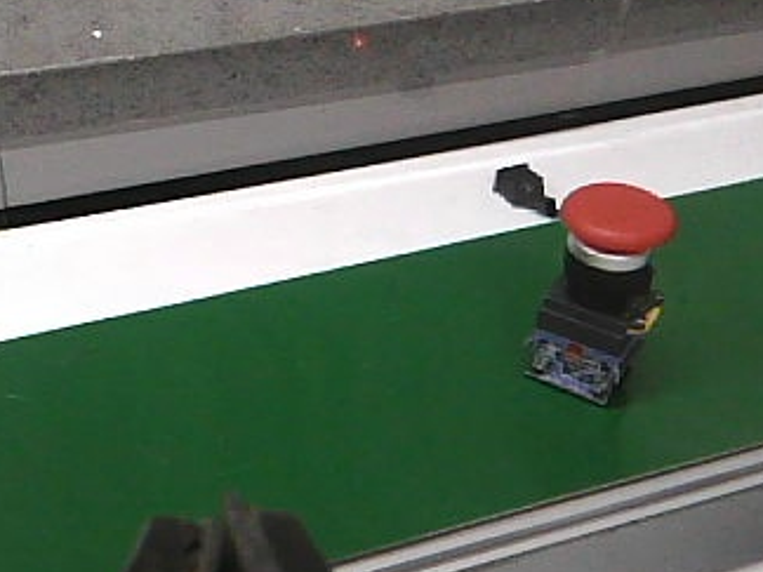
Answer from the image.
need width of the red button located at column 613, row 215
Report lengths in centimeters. 3.6
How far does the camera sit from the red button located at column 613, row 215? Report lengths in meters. 0.399
